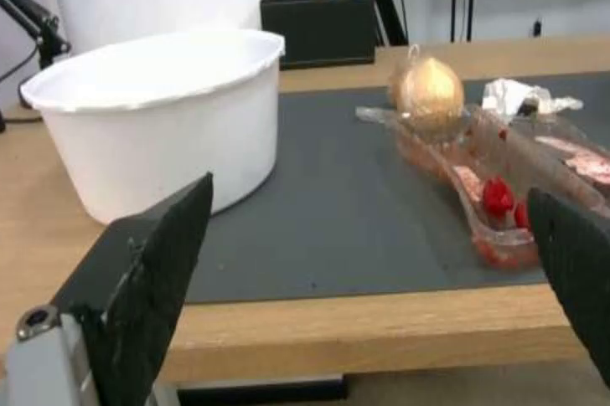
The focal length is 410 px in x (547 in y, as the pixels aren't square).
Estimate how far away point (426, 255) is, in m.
0.298
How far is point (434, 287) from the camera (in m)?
0.273
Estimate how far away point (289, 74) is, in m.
0.715
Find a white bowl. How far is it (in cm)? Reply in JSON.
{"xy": [148, 113], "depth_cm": 29.4}
